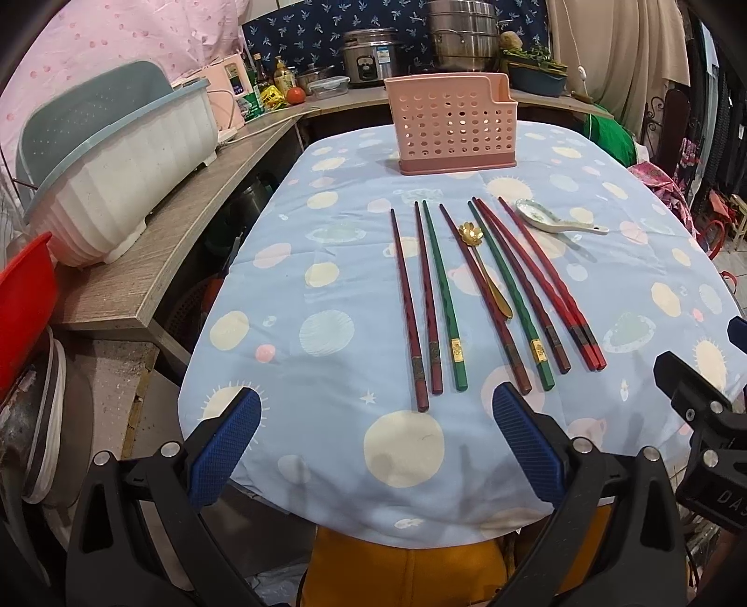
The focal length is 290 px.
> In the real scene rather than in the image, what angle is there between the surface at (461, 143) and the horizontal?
90 deg
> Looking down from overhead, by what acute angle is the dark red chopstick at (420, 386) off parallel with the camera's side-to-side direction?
87 deg
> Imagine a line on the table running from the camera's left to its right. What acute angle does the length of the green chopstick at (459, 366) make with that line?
90 deg
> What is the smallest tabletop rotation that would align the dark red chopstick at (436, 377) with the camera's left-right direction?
88 deg
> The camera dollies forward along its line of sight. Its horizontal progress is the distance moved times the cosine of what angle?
50 deg
